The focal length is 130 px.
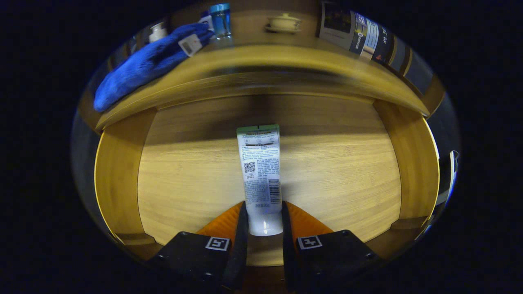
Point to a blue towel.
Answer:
(147, 63)

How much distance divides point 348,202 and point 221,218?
0.560ft

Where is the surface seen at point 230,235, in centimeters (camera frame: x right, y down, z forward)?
(-2.5, 7.3, 8.1)

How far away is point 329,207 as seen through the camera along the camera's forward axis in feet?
0.503

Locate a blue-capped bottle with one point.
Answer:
(220, 20)

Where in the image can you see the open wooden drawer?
[335,171]

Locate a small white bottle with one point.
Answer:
(157, 31)

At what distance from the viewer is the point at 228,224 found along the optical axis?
0.322 feet

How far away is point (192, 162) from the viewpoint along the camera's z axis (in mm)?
173

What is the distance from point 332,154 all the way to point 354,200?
0.292 feet

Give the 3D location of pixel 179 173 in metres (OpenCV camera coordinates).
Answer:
(-0.125, 0.037, 0.168)

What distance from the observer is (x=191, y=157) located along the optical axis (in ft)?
0.576

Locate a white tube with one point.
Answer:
(260, 171)

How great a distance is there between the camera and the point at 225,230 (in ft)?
0.287

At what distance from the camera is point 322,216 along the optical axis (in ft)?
0.491

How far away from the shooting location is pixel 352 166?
170 millimetres

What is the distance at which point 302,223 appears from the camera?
96mm

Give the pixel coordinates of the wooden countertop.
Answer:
[285,57]
